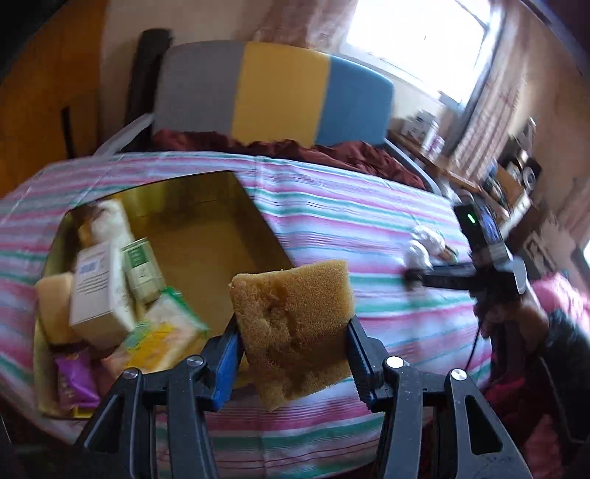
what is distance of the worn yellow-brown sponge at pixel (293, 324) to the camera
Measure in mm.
101 mm
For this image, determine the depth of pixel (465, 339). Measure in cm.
25.9 cm
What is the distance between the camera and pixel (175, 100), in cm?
70.2 cm
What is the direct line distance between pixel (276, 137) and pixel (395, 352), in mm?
953 mm
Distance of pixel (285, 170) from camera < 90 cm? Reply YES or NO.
YES
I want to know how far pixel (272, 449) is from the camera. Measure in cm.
14.0 cm
